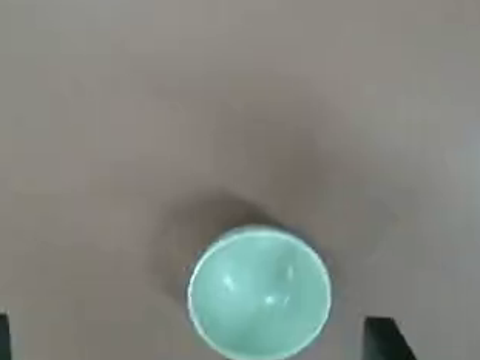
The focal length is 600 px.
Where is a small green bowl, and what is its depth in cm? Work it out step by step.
Position in the image: (261, 295)
Edge pixels: (187, 295), (331, 295)
Size in pixels = 331 - 187 = 144 px
Physical size ≈ 12.3 cm
Distance = focal length * physical size / size in pixels = 600 * 12.3 / 144 = 51.2 cm
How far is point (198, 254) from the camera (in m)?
0.551
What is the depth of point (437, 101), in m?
0.526
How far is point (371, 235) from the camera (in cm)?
55.0
